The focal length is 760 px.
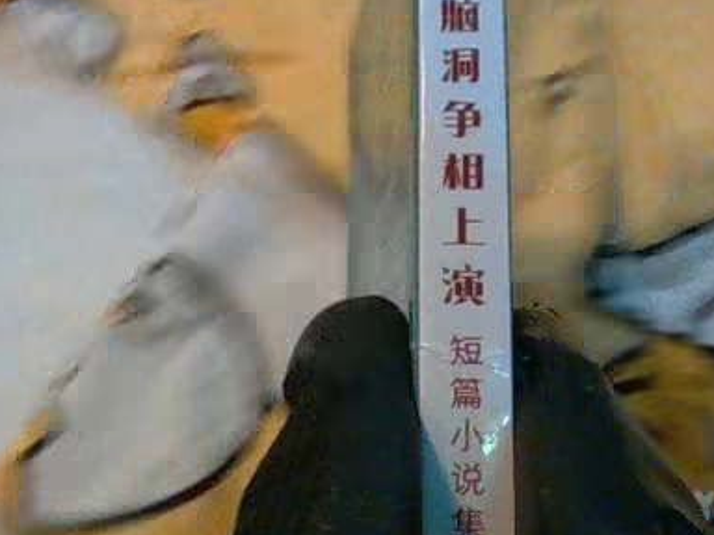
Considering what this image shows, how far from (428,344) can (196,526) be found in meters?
0.252

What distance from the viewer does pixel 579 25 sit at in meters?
0.361

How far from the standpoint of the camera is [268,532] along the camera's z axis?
0.063m

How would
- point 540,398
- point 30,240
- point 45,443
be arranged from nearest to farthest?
point 540,398, point 45,443, point 30,240

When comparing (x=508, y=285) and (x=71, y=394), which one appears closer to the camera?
(x=508, y=285)

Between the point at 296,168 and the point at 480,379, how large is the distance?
274 mm

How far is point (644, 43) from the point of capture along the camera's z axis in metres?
0.394

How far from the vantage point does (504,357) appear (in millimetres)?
76

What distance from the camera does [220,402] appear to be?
30.7cm

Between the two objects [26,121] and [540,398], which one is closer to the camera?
[540,398]

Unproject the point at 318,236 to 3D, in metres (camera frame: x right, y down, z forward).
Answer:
(-0.016, -0.013, 0.329)

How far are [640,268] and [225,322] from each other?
0.190m

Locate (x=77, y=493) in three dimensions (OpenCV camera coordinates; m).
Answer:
(-0.110, 0.089, 0.301)

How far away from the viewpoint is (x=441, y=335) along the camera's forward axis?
3.00 inches

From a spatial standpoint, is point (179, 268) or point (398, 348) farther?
point (179, 268)

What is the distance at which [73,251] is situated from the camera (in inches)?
15.07

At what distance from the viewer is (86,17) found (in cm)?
48.5

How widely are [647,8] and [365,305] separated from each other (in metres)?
0.385

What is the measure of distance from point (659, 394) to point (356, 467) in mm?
297

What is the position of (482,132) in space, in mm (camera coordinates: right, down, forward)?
(14, -15, 82)

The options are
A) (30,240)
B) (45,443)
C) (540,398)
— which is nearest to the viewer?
(540,398)

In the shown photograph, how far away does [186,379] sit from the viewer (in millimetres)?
308
